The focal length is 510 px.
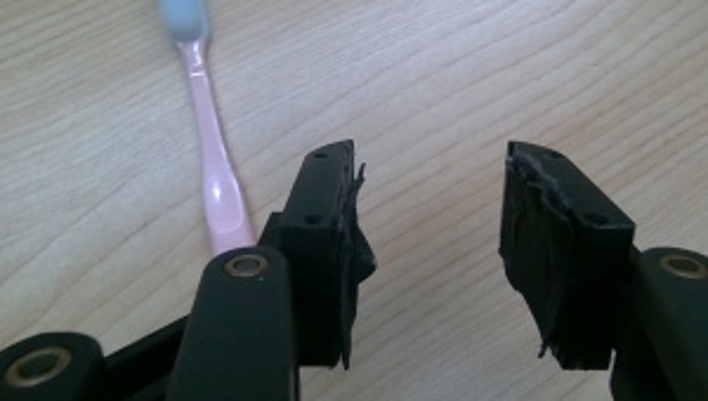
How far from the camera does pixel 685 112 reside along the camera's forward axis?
0.561 ft

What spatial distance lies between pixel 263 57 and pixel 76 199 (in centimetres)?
6.9

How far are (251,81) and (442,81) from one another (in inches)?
2.39

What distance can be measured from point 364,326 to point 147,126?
3.51 inches

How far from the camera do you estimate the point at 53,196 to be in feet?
0.501

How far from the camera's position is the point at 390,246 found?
0.161 meters

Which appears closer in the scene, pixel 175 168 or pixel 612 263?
pixel 612 263

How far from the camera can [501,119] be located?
6.50 inches

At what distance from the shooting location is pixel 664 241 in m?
0.169

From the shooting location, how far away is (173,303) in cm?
15.5

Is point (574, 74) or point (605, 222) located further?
point (574, 74)

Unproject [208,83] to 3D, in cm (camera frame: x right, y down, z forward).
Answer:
(-4.4, -3.5, 15.6)

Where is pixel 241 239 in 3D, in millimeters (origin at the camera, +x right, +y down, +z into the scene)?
(-33, 11, 154)

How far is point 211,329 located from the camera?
0.064 m

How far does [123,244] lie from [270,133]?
54 mm

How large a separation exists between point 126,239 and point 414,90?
0.098 metres

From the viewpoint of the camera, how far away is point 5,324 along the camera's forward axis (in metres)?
0.151

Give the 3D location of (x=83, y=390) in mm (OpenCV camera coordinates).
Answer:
(-29, 21, 58)

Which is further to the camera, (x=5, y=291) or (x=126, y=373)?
(x=5, y=291)

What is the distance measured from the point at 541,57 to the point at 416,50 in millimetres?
43

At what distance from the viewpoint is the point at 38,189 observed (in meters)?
0.152
